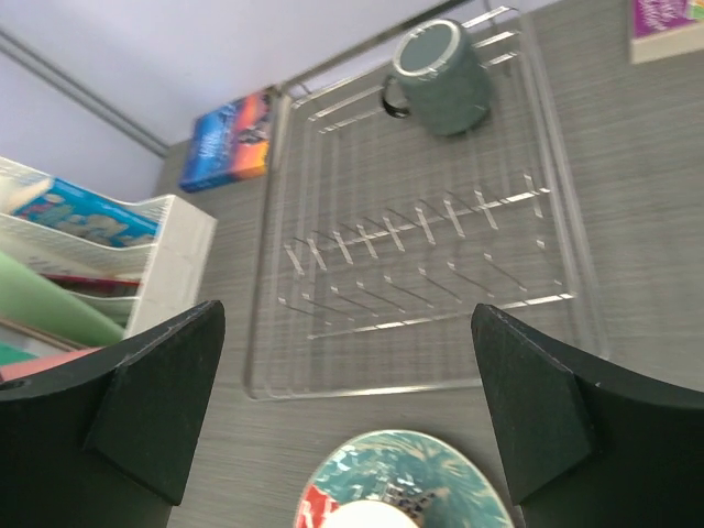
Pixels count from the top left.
How far does the hand need to go straight ahead to be even with the dish rack at [397, 226], in m?
Answer: 0.284 m.
How far does the dish rack at [397, 226] sit to either side of the jaws, in m?
Answer: Right: 0.054 m.
Am I, at my fingertips, closer than 0.77 m to the dark grey mug at [438, 72]?
Answer: Yes.
